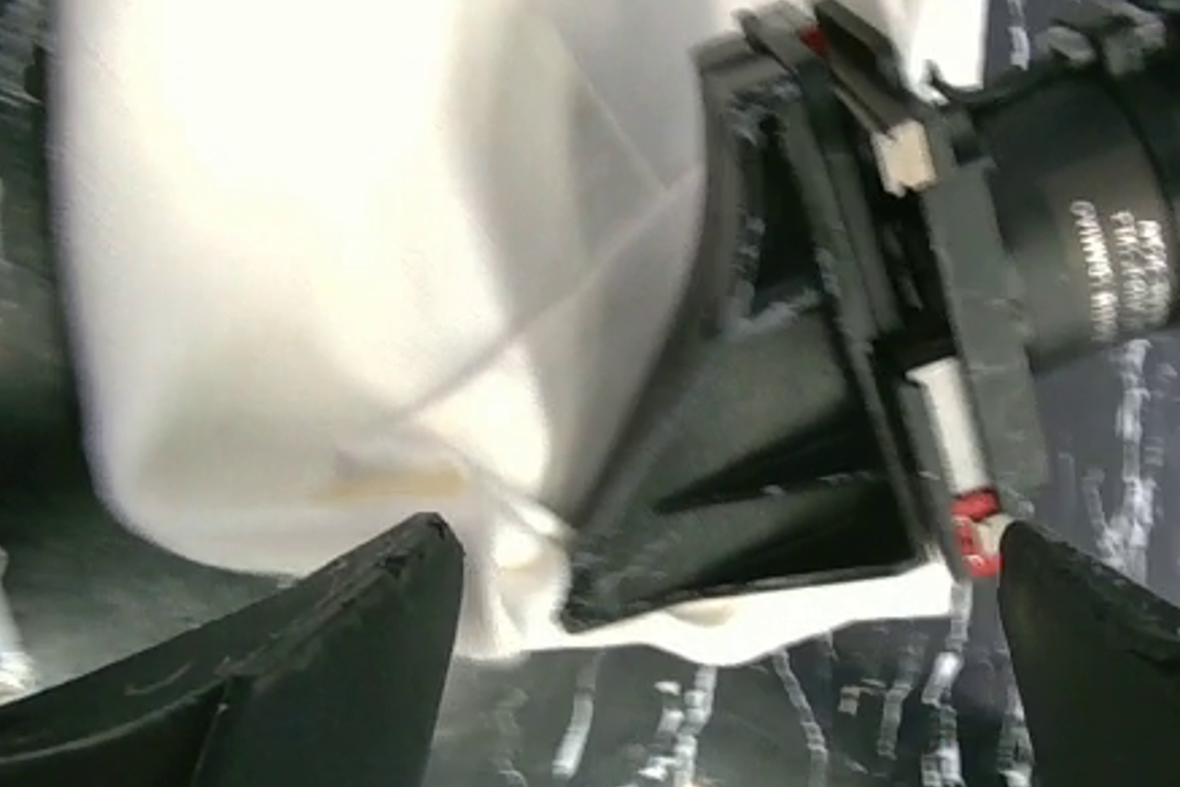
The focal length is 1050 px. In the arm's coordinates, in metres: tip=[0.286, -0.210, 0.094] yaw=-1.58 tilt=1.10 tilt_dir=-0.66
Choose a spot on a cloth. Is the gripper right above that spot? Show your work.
Cloth: at (383, 6)
Spot straight below the gripper: (412, 491)
Gap right in the picture ≈ -0.004 m
Gap up in the picture ≈ 0.090 m
Picture right, in the arm's axes = (cos(yaw), sin(yaw)) = (cos(-1.58), sin(-1.58)) = (-0.009, -1.000)
Picture up, in the arm's axes = (-sin(yaw), cos(yaw)) = (1.000, -0.009)
Move = gap right × picture right + gap up × picture up = -0.004 × (-0.009, -1.000) + 0.090 × (1.000, -0.009) = (0.090, 0.003) m
Target = tip + move = (0.286, -0.210) + (0.090, 0.003) = (0.376, -0.207) m
Distance to move = √(0.090² + 0.003²) = 0.090 m
Lined up (within 0.02 m)? 0.090 ≥ 0.02, so no
